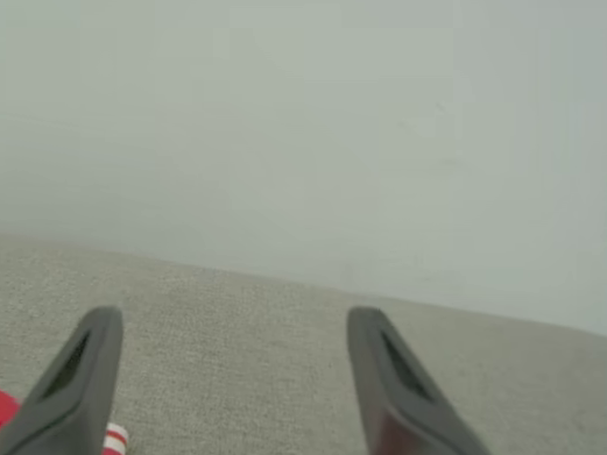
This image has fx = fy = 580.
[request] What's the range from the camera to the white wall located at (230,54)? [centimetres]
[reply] 53.1 cm
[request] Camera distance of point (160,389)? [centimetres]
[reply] 26.9 cm
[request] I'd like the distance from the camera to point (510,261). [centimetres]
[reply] 61.2 cm
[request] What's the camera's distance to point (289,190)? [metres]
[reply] 0.578 m
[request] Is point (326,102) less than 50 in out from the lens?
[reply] yes
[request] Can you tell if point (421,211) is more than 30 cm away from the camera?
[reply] yes
